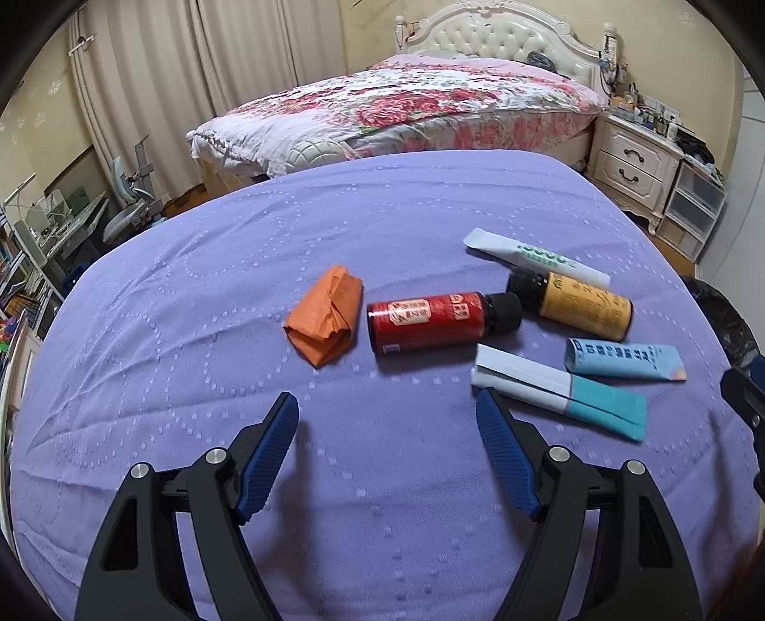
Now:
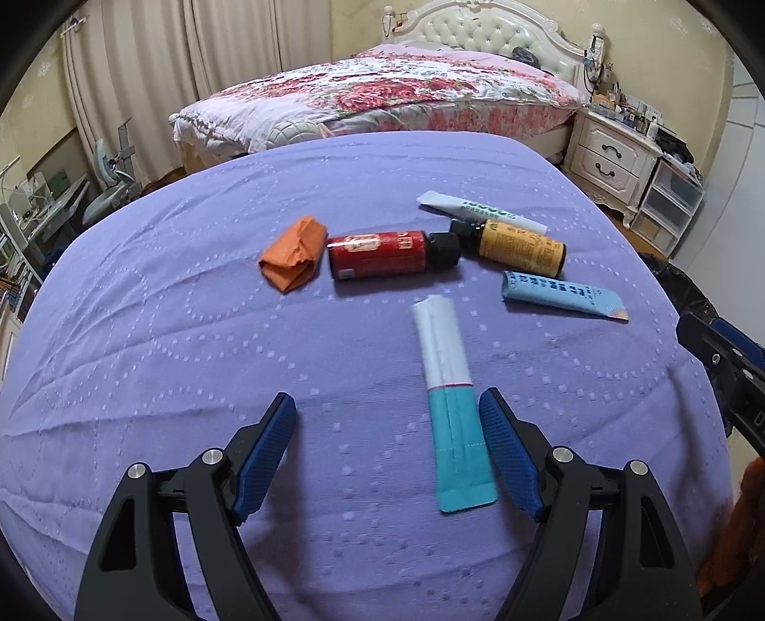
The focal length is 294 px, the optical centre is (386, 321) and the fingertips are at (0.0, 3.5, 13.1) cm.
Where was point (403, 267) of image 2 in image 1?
[457, 338]
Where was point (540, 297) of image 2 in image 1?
[607, 369]
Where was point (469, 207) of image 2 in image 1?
[524, 252]
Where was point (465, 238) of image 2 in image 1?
[525, 296]
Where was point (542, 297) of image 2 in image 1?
[608, 369]
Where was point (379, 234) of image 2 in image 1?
[429, 299]
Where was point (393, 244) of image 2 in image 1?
[447, 313]
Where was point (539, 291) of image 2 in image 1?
[606, 362]
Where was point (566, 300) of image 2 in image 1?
[632, 368]
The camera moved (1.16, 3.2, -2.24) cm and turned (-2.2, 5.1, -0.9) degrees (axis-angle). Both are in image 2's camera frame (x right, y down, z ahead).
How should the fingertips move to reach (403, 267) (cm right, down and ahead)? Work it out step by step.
Same point in image 1: (457, 338)
Lens distortion: small
Without the rotation = (457, 338) rotated by (2.2, -5.1, 0.9) degrees = (430, 327)
Parallax in y = 327 - 267 = 60 px
Pixels from centre = 327 - 321 = 6 px
Depth = (focal length * move down - pixels from centre * move ahead) / parallax = (294 * 3.2 - 6 * (-2.24)) / 60 = (940.8 - (-13.44)) / 60 = 954.24 / 60 = 15.9 cm
Right of the camera = (x - centre x) * depth / focal length = (403 - 386) * 15.9 / 294 = 0.9 cm
Down from the camera = (y - centre y) * depth / focal length = (267 - 321) * 15.9 / 294 = -2.9 cm
Offset = (right, down, depth) - fingertips = (0.9, -2.9, 15.9) - (0.0, 3.5, 13.1) = (0.9, -6.4, 2.8) cm
Between the fingers? no
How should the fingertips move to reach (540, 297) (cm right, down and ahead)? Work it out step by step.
Same point in image 1: (607, 369)
Lens distortion: too large to triangulate
Depth: about 14.0 cm
Right of the camera: about 8.2 cm
Down from the camera: about -1.2 cm
Offset = (right, down, depth) - fingertips = (8.2, -1.2, 14.0) - (0.0, 3.5, 13.1) = (8.2, -4.7, 0.9) cm
Between the fingers? no
